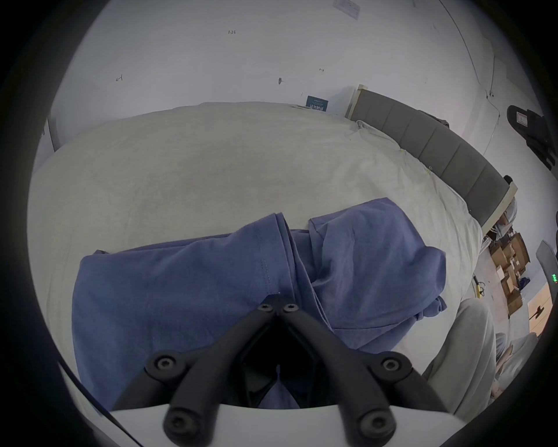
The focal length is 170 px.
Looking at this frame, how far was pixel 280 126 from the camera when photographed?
46.0 centimetres

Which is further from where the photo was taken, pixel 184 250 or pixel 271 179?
pixel 271 179

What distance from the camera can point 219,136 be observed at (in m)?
0.33

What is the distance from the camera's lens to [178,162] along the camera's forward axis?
0.782 ft

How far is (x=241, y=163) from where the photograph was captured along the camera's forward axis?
269 mm

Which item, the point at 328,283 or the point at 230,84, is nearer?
the point at 328,283

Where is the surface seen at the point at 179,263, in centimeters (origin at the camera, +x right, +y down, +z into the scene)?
(-8.6, 3.4, 12.2)

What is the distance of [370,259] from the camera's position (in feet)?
0.49

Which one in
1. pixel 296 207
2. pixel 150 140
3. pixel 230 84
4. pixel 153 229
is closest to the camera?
pixel 153 229

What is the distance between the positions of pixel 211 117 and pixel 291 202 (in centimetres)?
46.6

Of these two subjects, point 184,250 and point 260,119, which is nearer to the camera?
point 184,250

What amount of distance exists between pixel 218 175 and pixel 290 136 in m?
0.27

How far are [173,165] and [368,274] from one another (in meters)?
0.32

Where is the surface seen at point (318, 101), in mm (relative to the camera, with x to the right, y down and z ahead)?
(278, -868, 938)

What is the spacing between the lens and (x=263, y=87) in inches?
30.26

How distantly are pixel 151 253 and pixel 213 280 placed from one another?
73 mm

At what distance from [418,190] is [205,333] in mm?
653

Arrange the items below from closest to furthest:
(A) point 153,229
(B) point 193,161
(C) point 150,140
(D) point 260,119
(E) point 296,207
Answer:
1. (A) point 153,229
2. (E) point 296,207
3. (B) point 193,161
4. (C) point 150,140
5. (D) point 260,119

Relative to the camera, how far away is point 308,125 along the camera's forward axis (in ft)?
1.78

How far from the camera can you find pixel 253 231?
13.9cm

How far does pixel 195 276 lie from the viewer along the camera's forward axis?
0.391 feet

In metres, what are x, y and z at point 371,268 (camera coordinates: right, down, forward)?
(0.092, 0.044, 0.144)

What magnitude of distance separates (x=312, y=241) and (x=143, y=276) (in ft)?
0.55
